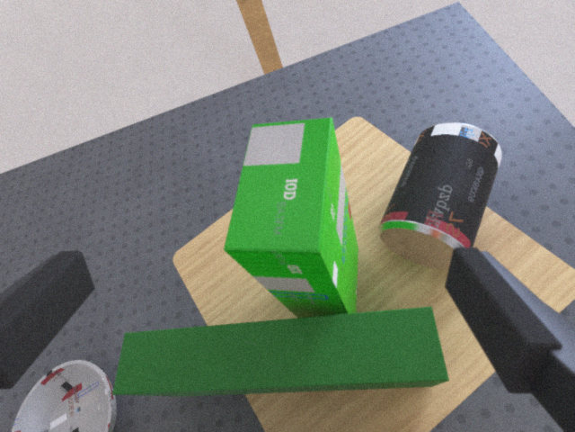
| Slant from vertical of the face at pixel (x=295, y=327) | 90 degrees |
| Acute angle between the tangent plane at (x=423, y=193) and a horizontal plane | 15 degrees |
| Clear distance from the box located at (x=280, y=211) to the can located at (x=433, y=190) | 1.9 cm |
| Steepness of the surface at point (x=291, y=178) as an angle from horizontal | 0 degrees |
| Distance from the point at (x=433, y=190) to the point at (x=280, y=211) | 15.6 cm |
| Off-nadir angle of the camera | 32 degrees |
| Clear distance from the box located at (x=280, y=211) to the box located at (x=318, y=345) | 0.7 cm |
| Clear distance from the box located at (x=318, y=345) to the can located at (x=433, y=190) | 5.6 cm |
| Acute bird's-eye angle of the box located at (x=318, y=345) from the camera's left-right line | 2 degrees |
